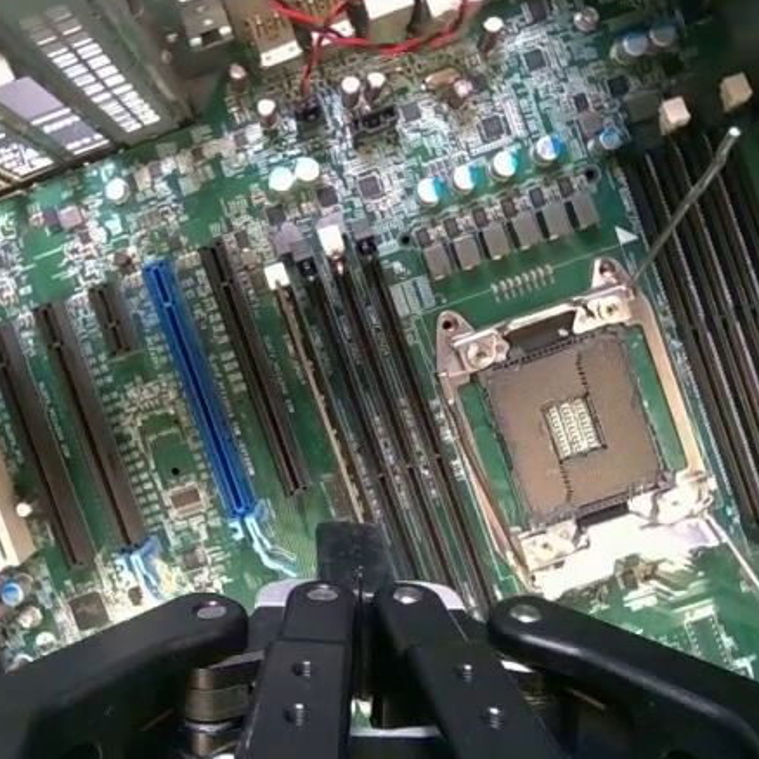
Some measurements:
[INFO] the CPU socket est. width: 76 millimetres
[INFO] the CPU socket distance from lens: 232 millimetres
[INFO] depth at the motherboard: 240 millimetres
